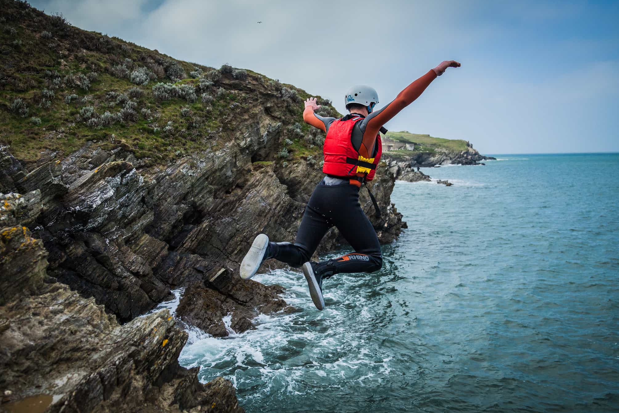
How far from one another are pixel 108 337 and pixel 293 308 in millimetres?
10720

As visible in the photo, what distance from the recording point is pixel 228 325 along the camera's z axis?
14.0 m

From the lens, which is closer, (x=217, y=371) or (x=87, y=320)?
(x=87, y=320)

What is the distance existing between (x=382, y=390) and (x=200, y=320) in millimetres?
7230

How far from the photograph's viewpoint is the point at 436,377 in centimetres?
1153

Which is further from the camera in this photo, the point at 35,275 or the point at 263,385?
the point at 263,385

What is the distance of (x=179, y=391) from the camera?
637 cm

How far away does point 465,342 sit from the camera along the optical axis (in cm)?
1400

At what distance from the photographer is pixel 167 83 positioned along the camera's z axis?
2397 cm

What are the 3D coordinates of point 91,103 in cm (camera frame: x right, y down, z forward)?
(-1141, -538, 1852)

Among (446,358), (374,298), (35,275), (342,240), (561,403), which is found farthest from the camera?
(342,240)

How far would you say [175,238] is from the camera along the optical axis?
56.0ft

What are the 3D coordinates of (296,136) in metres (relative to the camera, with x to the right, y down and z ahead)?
(-0.93, -5.23, 26.26)

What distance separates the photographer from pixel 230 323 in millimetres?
14085

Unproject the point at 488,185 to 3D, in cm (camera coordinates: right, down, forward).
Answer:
(4032, -479, 7965)

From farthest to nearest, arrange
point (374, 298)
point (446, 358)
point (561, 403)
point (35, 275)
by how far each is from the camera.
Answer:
point (374, 298)
point (446, 358)
point (561, 403)
point (35, 275)

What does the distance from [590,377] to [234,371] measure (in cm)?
1163

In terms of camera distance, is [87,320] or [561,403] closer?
[87,320]

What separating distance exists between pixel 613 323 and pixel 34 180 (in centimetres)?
2296

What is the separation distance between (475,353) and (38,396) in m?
13.2

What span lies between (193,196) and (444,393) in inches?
541

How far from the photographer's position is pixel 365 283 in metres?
20.5

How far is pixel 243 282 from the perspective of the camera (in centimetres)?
1643
